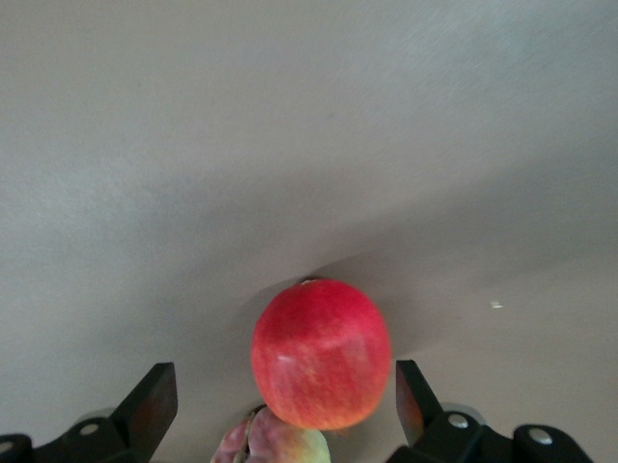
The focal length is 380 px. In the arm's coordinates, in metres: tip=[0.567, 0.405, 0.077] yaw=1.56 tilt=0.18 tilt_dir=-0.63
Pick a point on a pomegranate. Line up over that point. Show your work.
Pomegranate: at (321, 354)
Spot straight below the gripper: (291, 349)
Error right in the image ~ 0.014 m
Error up in the image ~ -0.002 m
Image right, in the arm's axes = (cos(yaw), sin(yaw)) = (cos(1.56), sin(1.56)) = (0.011, 1.000)
Image up, in the arm's axes = (-sin(yaw), cos(yaw)) = (-1.000, 0.011)
Move = error right * image right + error up * image up = 0.014 * (0.011, 1.000) + (-0.002) * (-1.000, 0.011) = (0.002, 0.014) m
New position = tip + move = (0.567, 0.405) + (0.002, 0.014) = (0.569, 0.419) m
Length of the move = sqrt(0.002**2 + 0.014**2) = 0.014 m
Lined up to begin with (within 0.02 m)? 0.014 < 0.02, so yes
